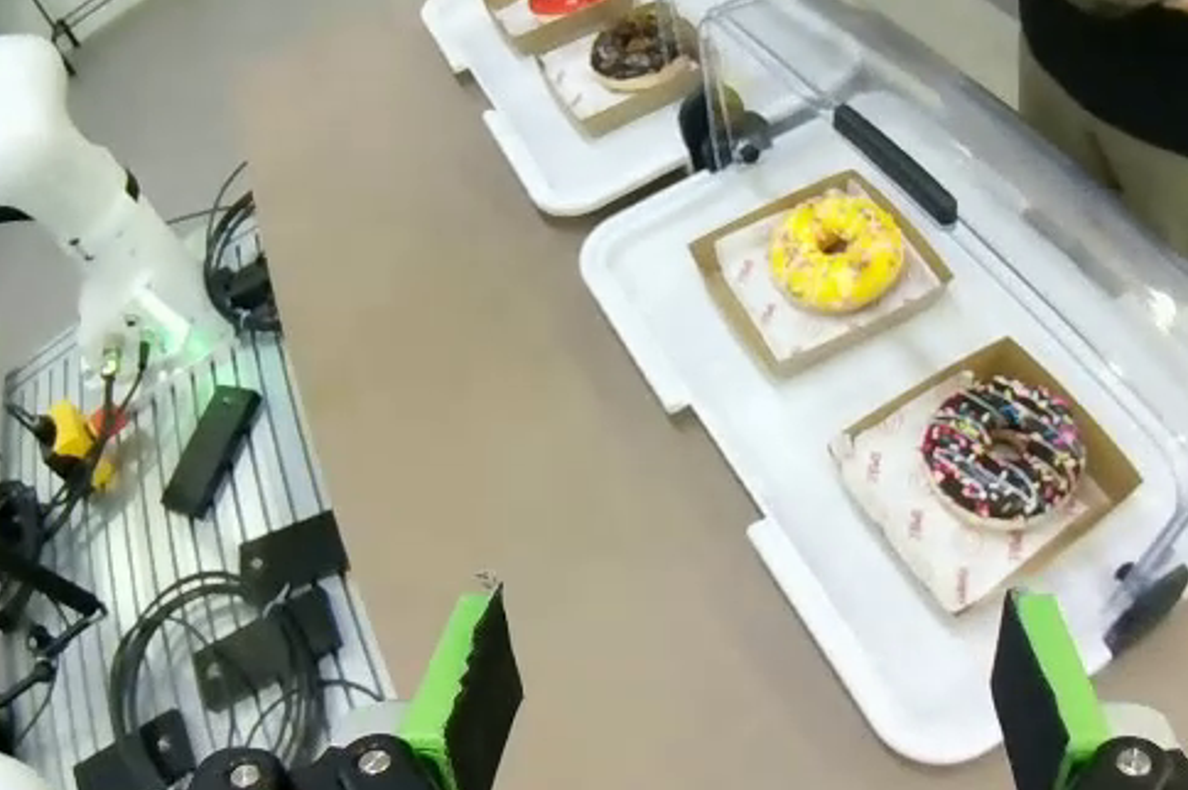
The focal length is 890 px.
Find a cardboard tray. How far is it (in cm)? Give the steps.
Position in the image: (897, 315)
Endpoints: (724, 318), (911, 224)
Size in the image = sqrt((911 - 724)^2 + (318 - 224)^2) = 209 px
True size ≈ 14.8 cm
Depth = focal length * true size / size in the image = 890 * 14.8 / 209 = 63.0 cm
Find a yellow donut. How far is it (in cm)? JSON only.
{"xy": [838, 253], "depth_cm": 63.3}
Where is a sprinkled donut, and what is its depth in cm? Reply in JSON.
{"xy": [1002, 442], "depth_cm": 50.6}
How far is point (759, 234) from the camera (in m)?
0.649
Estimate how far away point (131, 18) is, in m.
3.332
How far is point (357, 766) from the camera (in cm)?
9.1
